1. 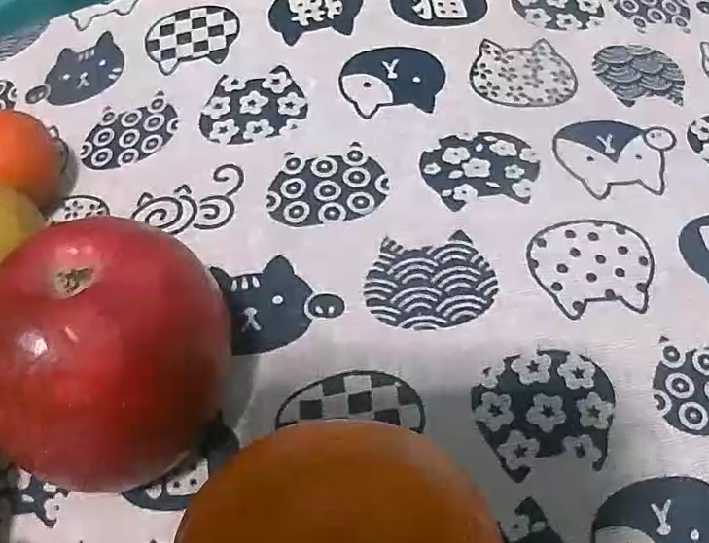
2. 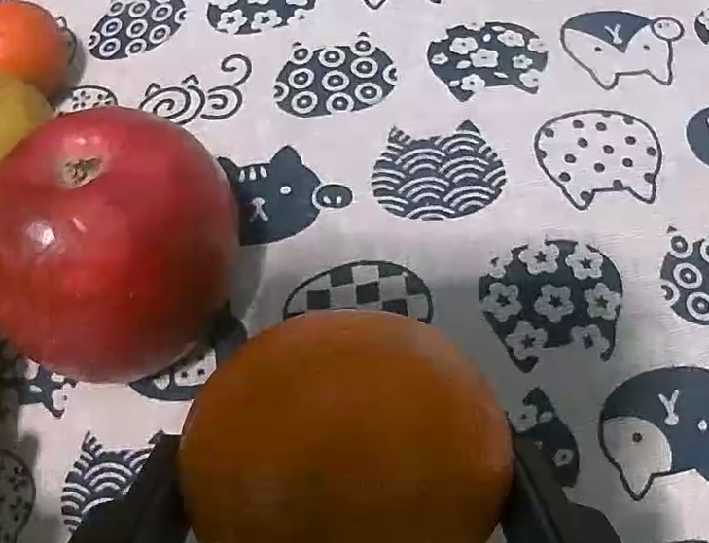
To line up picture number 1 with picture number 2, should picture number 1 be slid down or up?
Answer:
Up.
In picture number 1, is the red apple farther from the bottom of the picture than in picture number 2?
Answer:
No.
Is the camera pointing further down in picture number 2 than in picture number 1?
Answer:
Yes.
